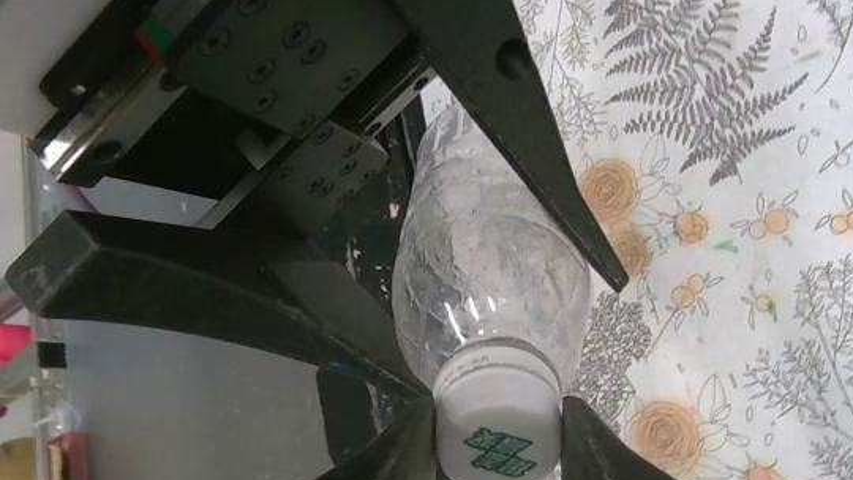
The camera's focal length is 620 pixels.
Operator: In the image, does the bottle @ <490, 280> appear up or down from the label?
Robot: Up
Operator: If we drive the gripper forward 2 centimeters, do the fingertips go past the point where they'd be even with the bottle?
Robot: No
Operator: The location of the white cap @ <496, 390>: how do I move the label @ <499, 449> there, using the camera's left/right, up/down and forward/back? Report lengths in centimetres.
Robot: 0.1 centimeters left; 1.3 centimeters up; 0.3 centimeters back
